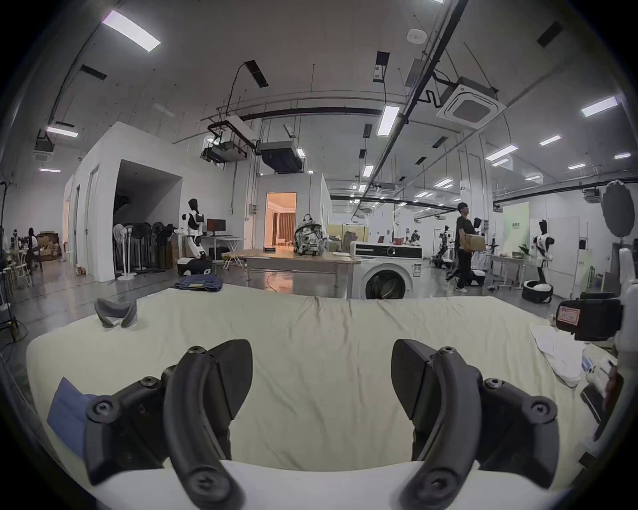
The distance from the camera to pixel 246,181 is 5.8 m.
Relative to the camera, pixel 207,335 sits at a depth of 0.5 m.
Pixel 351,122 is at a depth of 5.8 m.
